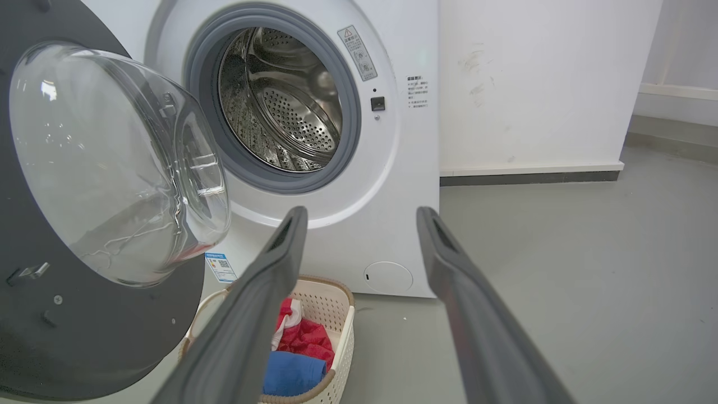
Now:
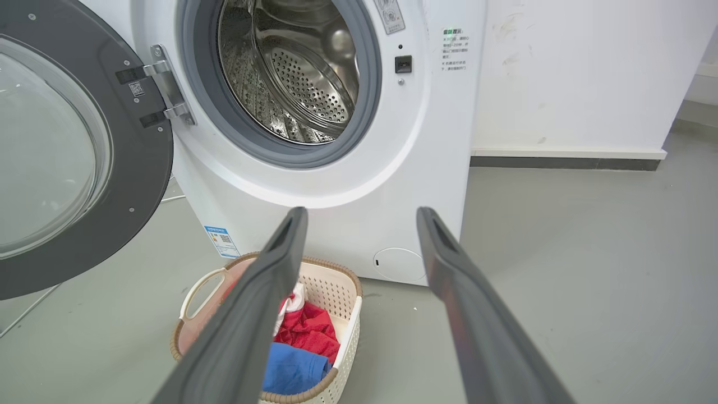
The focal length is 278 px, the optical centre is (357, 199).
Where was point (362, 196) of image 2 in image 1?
[350, 215]
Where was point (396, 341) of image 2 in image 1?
[389, 349]
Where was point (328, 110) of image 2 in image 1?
[317, 140]
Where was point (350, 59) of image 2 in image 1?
[334, 96]
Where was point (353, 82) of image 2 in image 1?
[338, 115]
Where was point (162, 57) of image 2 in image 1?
[171, 102]
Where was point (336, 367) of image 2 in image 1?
[334, 369]
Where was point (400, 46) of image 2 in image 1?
[374, 89]
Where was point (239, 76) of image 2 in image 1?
[234, 114]
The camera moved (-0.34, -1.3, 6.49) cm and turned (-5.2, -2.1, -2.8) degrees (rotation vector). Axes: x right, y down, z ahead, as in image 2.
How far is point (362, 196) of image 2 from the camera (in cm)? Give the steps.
Same point in image 1: (350, 215)
Lens distortion: small
Corrected for the turn = (350, 215) rotated by (5.2, 2.1, 2.8) degrees = (360, 190)
Disparity in y = 190 - 196 = -6 px, too small to triangulate
Depth by eye ≈ 50.2 cm
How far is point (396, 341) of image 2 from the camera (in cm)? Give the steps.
Same point in image 1: (389, 349)
Lens distortion: small
Corrected for the turn = (389, 349) rotated by (5.2, 2.1, 2.8) degrees = (391, 320)
Disparity in y = 320 - 341 = -21 px
Pixels from centre = 320 - 199 = 121 px
Depth = (focal length × move down - pixels from centre × move ahead) / disparity = (278 × (-1.3) - 121 × 6.49) / (-21) = (-361.4 - 785.29) / (-21) = -1146.69 / (-21) = 54.6 cm
